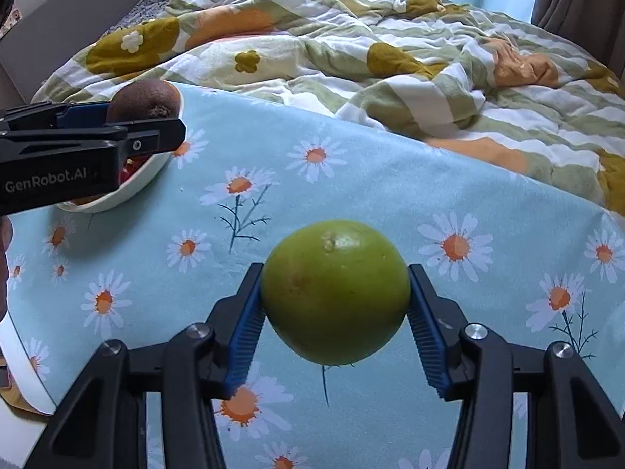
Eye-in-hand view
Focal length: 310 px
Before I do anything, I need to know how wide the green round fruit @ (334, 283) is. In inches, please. 1.9 in
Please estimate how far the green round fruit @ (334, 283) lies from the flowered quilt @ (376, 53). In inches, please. 25.9 in
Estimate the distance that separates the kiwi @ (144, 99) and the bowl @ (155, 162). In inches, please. 5.3 in
